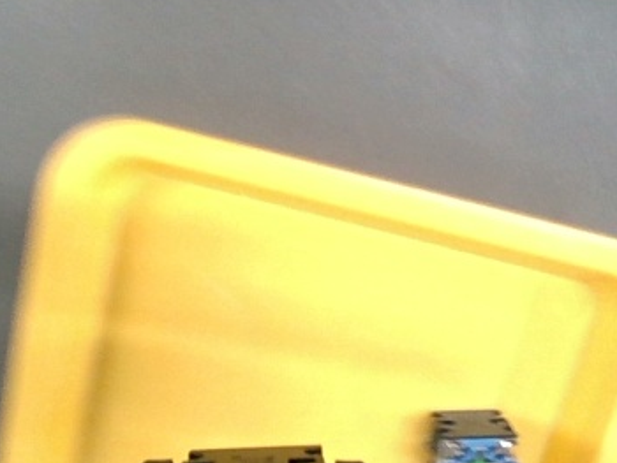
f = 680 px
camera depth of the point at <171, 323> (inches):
12
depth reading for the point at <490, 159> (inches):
12
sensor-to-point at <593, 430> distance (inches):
12
